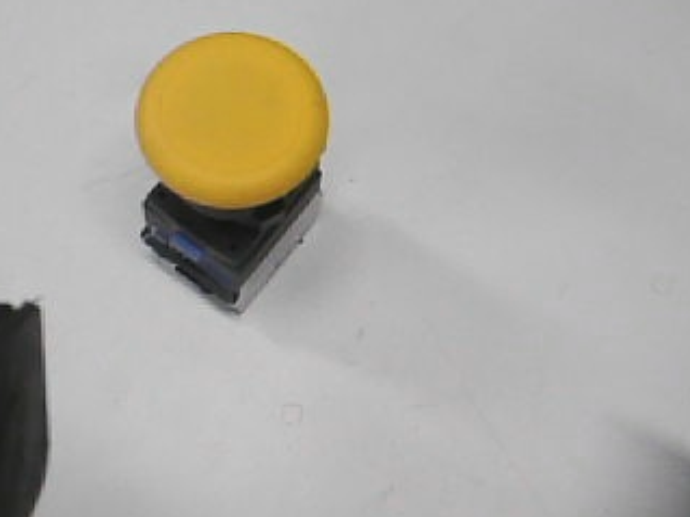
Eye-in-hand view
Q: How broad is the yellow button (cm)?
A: ~3.7 cm
